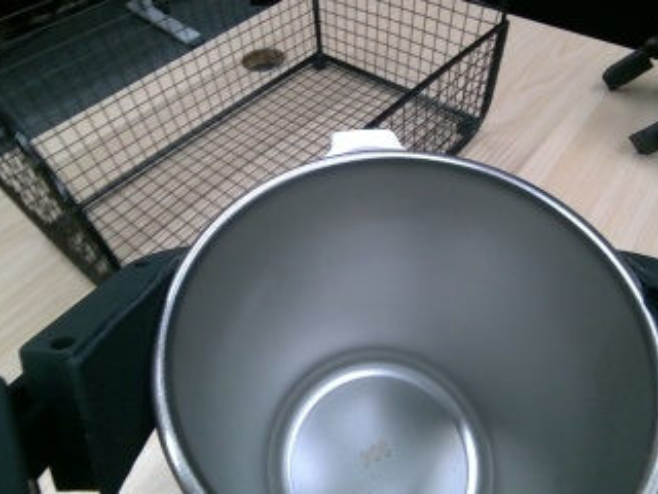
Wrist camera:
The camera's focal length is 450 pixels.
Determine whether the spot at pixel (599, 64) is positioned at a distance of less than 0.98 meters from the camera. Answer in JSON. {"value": true}
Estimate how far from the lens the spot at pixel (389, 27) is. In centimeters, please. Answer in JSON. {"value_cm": 51.8}
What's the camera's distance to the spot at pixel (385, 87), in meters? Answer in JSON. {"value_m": 0.453}
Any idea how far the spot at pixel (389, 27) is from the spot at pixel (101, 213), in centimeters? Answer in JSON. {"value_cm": 37.2}
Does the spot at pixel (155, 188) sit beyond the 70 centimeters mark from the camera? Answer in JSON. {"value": false}
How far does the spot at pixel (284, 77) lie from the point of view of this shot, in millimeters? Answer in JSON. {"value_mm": 472}
